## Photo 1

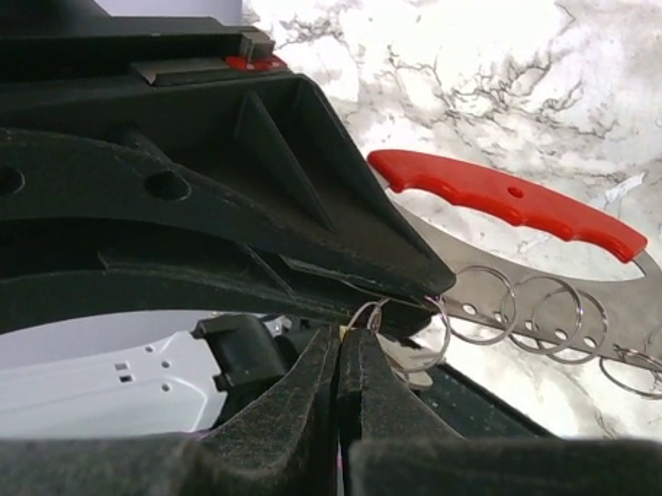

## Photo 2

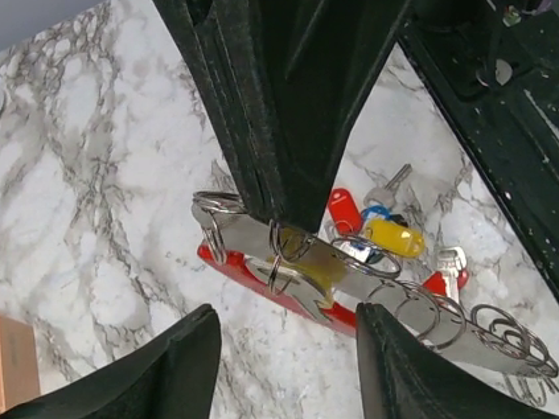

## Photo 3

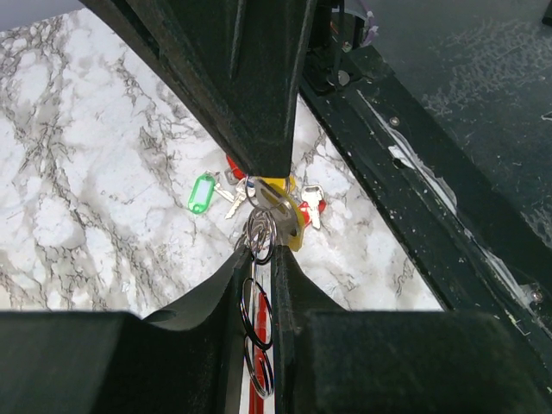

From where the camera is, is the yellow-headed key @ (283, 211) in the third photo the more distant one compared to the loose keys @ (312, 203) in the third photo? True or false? false
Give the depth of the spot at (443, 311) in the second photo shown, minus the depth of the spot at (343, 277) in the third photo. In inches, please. -6.8 inches
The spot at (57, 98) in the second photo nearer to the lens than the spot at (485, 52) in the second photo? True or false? false
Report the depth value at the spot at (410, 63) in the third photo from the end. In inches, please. 16.8 inches
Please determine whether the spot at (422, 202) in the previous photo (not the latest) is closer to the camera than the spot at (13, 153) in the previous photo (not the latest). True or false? true
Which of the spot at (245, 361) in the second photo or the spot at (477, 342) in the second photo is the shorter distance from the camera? the spot at (477, 342) in the second photo
